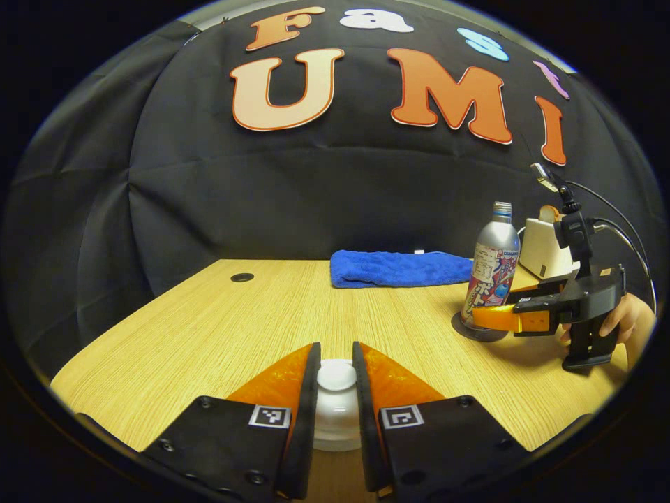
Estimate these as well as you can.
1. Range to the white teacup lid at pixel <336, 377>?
~101 millimetres
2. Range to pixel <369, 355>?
~126 millimetres
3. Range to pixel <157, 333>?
~242 millimetres
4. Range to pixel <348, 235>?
~583 millimetres
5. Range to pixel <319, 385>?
~95 millimetres
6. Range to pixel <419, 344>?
~250 millimetres
